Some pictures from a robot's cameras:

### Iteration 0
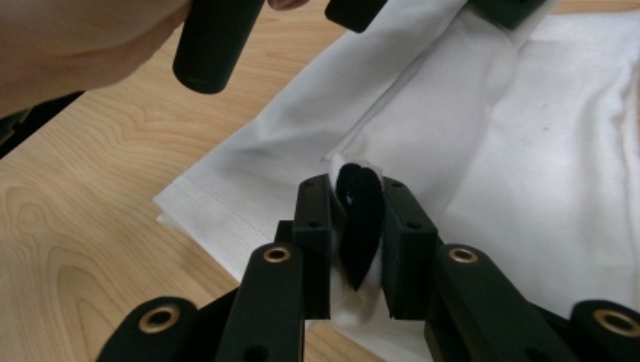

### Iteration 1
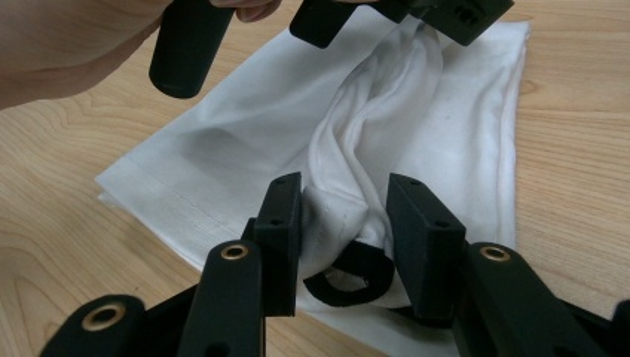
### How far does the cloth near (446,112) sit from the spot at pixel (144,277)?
6.8 in

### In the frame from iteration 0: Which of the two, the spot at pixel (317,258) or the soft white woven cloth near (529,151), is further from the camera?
the soft white woven cloth near (529,151)

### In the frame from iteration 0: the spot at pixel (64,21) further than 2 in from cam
yes

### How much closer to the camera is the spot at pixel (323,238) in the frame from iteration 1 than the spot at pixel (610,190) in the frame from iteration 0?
0.8 in

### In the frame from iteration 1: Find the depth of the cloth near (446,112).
6.4 in

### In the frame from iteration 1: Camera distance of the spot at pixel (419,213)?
3.0 in

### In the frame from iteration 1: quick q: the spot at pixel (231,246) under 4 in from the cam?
yes

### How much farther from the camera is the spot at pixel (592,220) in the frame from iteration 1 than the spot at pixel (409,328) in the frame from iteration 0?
1.0 in

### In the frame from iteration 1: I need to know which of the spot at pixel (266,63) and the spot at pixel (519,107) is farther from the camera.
the spot at pixel (266,63)

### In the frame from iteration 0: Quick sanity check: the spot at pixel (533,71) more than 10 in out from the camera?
no

